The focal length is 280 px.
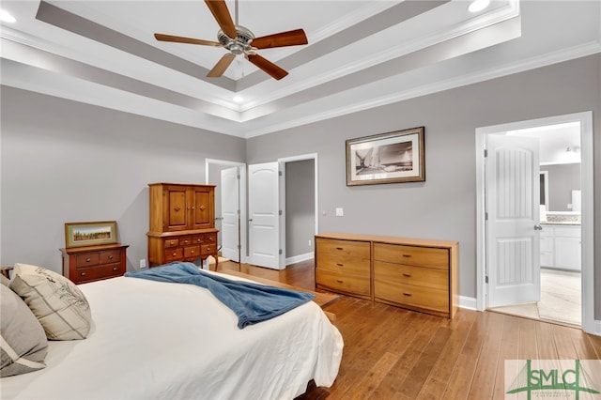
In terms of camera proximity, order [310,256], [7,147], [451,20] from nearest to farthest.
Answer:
[451,20], [7,147], [310,256]

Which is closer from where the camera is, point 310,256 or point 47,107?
point 47,107

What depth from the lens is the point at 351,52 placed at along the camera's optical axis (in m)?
3.06

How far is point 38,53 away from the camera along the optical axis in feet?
9.34

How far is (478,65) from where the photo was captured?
3.01 metres

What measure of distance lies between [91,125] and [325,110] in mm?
3313

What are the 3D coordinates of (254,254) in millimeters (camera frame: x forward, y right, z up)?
(5629, -935, -1105)

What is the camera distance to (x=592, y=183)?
2.64m

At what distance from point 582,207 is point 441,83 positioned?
6.38 feet

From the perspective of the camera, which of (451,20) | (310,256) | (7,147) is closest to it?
(451,20)

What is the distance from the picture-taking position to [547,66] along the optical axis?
2.85 metres

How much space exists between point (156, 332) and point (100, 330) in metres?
0.31

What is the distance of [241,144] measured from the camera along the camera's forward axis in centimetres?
575

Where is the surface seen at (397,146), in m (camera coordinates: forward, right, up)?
(3.85, 1.34, 0.74)

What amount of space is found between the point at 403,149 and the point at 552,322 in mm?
2464

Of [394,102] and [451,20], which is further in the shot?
[394,102]

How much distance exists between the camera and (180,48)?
132 inches

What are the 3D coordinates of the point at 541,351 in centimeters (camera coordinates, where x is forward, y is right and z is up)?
(237, 204, -129)

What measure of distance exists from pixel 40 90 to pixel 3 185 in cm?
120

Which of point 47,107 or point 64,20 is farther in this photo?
point 47,107

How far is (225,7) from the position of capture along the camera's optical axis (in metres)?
1.79

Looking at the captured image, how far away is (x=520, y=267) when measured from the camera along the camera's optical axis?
3.37 metres

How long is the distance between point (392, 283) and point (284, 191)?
8.81 feet
